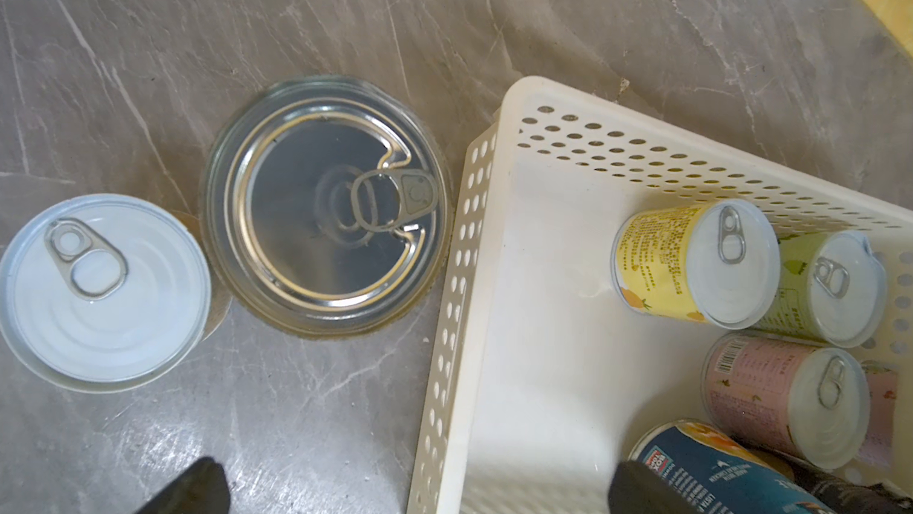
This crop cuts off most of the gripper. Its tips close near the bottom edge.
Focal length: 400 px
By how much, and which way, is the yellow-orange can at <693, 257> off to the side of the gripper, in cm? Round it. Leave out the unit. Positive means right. 17
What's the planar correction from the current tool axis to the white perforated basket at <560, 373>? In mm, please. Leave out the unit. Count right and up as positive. 105, -113
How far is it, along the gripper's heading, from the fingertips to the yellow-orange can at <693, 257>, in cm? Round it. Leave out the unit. 16
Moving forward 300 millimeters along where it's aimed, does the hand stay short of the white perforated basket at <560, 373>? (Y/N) N
